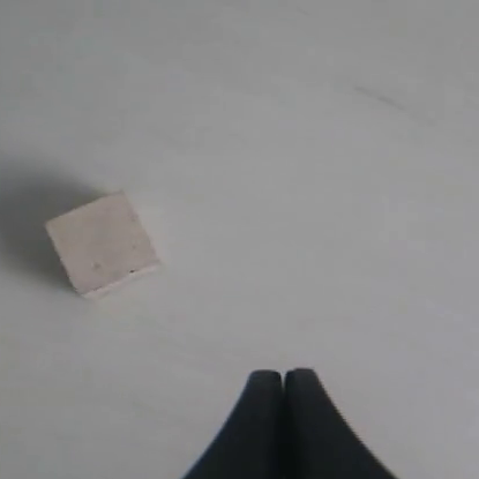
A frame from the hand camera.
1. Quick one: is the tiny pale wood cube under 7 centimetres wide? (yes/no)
yes
